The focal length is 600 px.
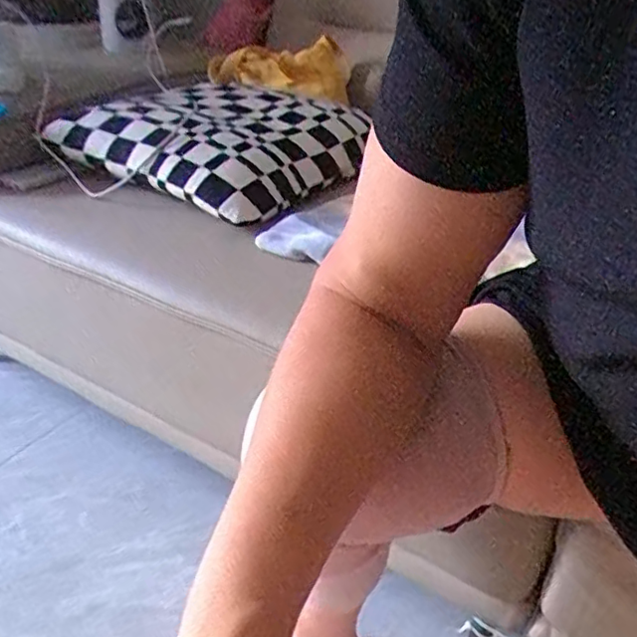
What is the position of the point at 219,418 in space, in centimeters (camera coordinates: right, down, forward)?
(-13.0, 13.1, 78.2)

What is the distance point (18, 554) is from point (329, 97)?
85.5 centimetres

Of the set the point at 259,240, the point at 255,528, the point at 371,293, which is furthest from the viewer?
the point at 259,240

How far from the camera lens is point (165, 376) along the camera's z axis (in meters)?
0.760

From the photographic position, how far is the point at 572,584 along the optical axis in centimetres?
52.4

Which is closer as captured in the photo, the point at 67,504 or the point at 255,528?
the point at 255,528

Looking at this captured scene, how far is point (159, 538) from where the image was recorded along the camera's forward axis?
0.849 metres

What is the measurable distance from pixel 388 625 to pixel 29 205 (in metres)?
0.742

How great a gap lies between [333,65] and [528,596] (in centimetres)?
91.3

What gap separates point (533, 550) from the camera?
0.578 meters

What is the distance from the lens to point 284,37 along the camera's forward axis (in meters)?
1.130

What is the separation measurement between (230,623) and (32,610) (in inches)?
26.98

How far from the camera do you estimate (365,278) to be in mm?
327

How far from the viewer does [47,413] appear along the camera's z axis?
42.23 inches

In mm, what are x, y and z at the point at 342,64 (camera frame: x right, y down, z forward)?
(45, -471, 1108)

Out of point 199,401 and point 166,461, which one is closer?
point 199,401

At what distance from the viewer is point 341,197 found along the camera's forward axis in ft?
2.757

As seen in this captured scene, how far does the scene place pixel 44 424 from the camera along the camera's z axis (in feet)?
3.463

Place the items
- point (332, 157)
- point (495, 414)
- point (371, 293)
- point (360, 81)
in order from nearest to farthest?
point (371, 293) → point (495, 414) → point (332, 157) → point (360, 81)

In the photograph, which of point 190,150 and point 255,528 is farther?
point 190,150

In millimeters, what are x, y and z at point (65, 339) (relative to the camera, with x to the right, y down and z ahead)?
(-357, 30, 842)

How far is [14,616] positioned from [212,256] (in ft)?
1.700

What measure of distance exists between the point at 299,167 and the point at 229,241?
0.167 meters
